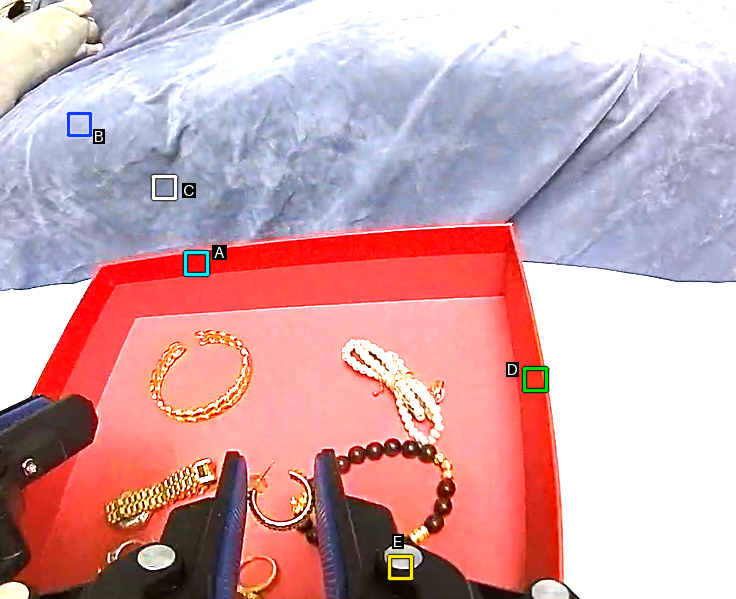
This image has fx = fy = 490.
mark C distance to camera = 28.9 inches
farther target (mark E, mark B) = mark B
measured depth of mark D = 7.2 inches
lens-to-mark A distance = 10.2 inches
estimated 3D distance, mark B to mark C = 8.0 inches
